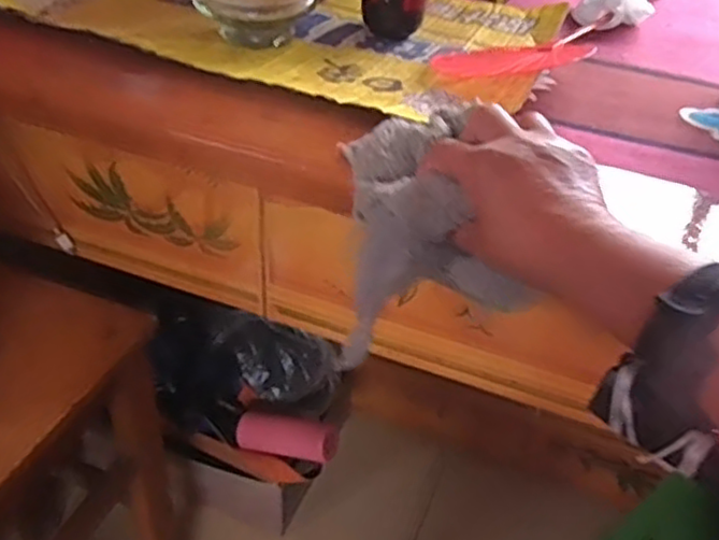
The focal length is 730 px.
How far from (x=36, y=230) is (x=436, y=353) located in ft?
1.34

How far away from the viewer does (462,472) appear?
1.10m

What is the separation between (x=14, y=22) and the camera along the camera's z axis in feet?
2.14

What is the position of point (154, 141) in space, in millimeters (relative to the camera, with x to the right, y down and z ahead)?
(-152, -96, 548)

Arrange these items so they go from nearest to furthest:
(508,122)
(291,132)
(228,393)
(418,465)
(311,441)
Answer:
(508,122) < (291,132) < (311,441) < (228,393) < (418,465)

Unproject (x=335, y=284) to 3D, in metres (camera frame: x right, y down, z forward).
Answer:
(-0.018, 0.011, 0.592)

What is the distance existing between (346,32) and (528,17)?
207mm

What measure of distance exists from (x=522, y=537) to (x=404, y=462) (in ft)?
0.67

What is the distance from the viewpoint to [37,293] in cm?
67.3

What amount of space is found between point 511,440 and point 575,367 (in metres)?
0.59

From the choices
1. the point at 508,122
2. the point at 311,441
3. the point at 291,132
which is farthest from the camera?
the point at 311,441

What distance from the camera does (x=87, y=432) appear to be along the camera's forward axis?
1.07 meters

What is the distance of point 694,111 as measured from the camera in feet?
2.05

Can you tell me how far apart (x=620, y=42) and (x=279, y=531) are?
760 mm

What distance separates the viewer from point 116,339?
0.67 m

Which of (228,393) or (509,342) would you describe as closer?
(509,342)

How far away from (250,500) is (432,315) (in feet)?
1.89

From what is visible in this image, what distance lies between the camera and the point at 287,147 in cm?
51.9

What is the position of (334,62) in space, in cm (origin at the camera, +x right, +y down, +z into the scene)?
(-2.2, -18.7, 65.1)

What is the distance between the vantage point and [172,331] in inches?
38.93

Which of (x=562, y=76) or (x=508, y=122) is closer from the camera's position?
(x=508, y=122)

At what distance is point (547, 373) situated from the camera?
0.56m

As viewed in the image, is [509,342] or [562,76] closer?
[509,342]
